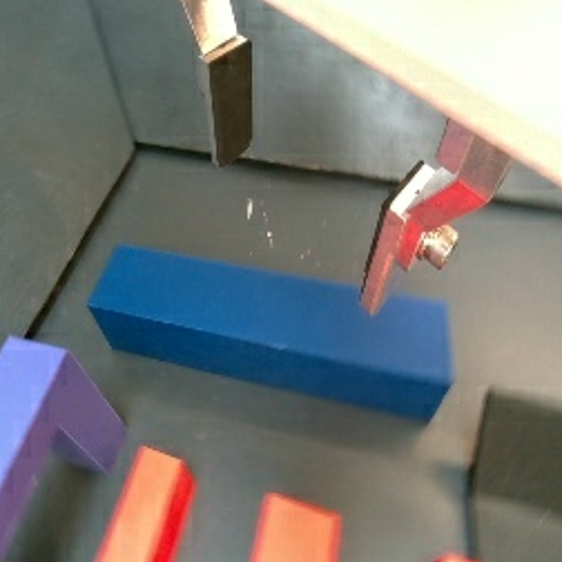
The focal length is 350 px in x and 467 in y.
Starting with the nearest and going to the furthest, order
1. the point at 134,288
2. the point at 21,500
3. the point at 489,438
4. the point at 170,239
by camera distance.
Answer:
the point at 21,500, the point at 489,438, the point at 134,288, the point at 170,239

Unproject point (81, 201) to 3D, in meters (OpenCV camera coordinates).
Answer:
(-0.158, -0.047, 0.271)

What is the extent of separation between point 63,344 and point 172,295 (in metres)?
0.09

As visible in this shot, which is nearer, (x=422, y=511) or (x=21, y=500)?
(x=21, y=500)

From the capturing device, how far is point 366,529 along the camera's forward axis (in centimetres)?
17.1

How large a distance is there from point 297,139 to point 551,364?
21.3cm

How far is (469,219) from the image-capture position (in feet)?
0.90

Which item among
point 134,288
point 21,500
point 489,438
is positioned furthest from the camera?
point 134,288

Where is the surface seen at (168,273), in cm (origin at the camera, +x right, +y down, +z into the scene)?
(-6.7, -0.3, 20.6)

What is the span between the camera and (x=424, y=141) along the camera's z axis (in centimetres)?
27.7

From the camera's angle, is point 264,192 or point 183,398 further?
point 264,192

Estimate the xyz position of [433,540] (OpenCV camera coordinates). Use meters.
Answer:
(0.074, 0.094, 0.169)

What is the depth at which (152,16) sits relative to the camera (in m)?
0.30

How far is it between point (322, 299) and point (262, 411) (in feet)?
0.20

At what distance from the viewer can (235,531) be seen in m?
0.17

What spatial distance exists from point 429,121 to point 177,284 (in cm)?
21.3

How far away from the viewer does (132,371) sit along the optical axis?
0.22 m

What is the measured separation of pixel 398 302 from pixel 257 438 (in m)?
0.10

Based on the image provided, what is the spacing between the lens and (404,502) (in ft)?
0.58

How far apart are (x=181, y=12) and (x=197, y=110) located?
6.3 cm

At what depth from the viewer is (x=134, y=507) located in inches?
5.95

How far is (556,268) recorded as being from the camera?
0.812ft

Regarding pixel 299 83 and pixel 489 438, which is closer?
pixel 489 438
